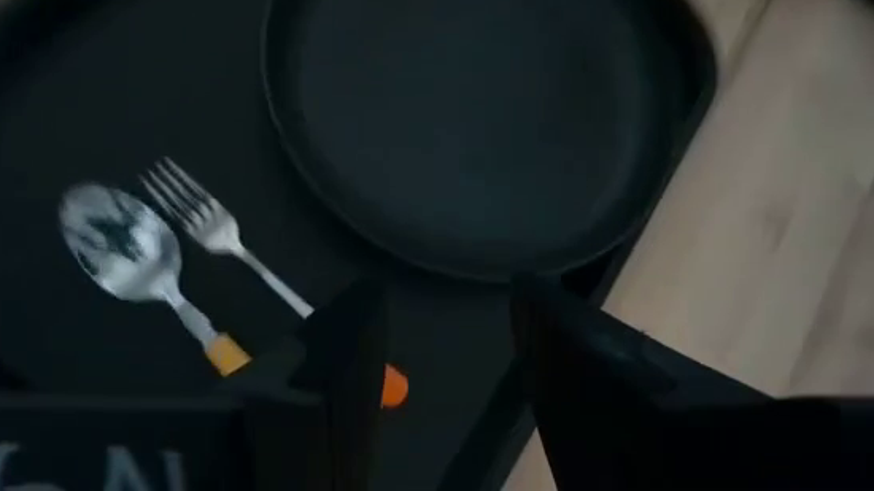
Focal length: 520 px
Is the spoon @ (123, 237) positioned to the left or right of the gripper in this frame? left
How far ahead, along the approach direction, is the spoon @ (123, 237) from the gripper fingers, in cm? Leave out the unit. 13.8
Tell me whether the fork @ (210, 221) is left or right of the end effector. left
Looking down the gripper's axis, how far ahead of the tips is the fork @ (210, 221), in cm? Leave out the unit. 14.9
